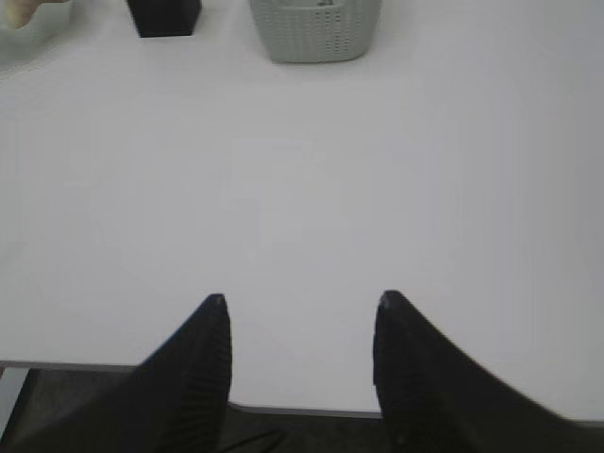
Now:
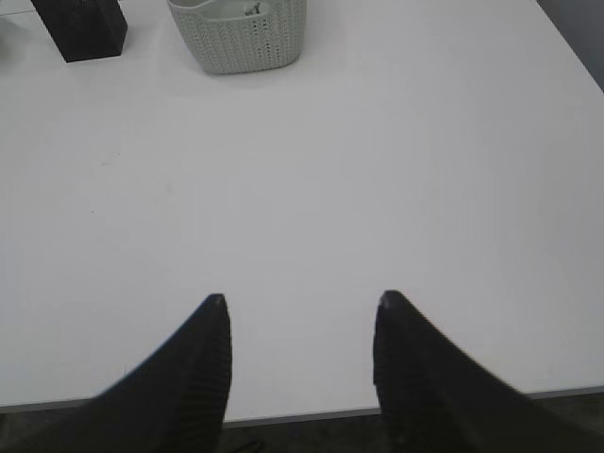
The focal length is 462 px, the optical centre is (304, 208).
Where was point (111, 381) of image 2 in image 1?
[151, 351]
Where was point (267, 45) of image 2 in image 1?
[337, 38]
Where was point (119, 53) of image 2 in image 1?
[191, 33]
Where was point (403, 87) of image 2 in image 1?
[473, 93]
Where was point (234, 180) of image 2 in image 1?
[288, 170]
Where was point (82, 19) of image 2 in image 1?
out of view
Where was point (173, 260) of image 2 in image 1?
[221, 242]
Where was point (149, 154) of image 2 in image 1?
[209, 135]
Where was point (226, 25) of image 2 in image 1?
[299, 13]
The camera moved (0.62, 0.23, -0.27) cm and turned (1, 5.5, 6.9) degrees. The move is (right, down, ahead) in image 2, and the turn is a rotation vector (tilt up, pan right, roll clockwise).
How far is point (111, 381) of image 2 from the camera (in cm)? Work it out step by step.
In image 1: (151, 351)
Lens distortion: small
Corrected for the turn = (151, 351) rotated by (-1, -5.5, -6.9) degrees = (119, 386)
Parallax in x = 119 − 111 = 8 px, too small to triangulate
Depth by eye ≈ 34.1 cm
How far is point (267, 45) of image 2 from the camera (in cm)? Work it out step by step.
In image 1: (337, 38)
Lens distortion: small
Corrected for the turn = (337, 38) rotated by (-1, -5.5, -6.9) degrees = (273, 47)
Parallax in x = 273 − 267 = 6 px, too small to triangulate
Depth by eye ≈ 51.5 cm
